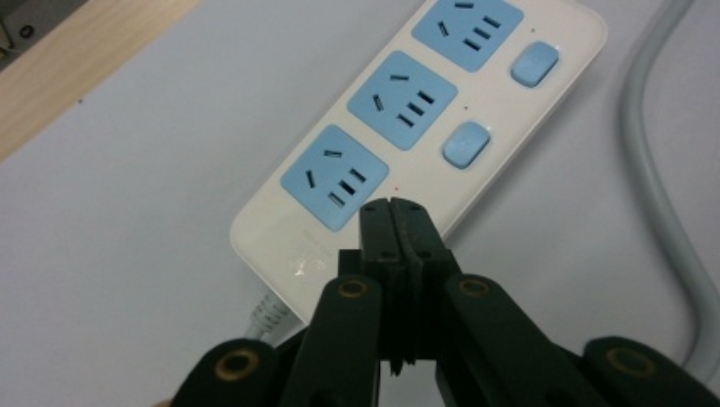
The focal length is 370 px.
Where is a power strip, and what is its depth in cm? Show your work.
Location: (416, 139)
Endpoints: (353, 82), (480, 194)
Apparent size = √((480 − 353)² + (194 − 82)²) = 169 px
Actual size ≈ 7.2 cm
Depth = focal length × actual size ÷ apparent size = 370 × 7.2 ÷ 169 = 15.8 cm
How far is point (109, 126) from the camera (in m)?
0.220
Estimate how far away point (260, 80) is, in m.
0.206
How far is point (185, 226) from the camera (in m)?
0.193
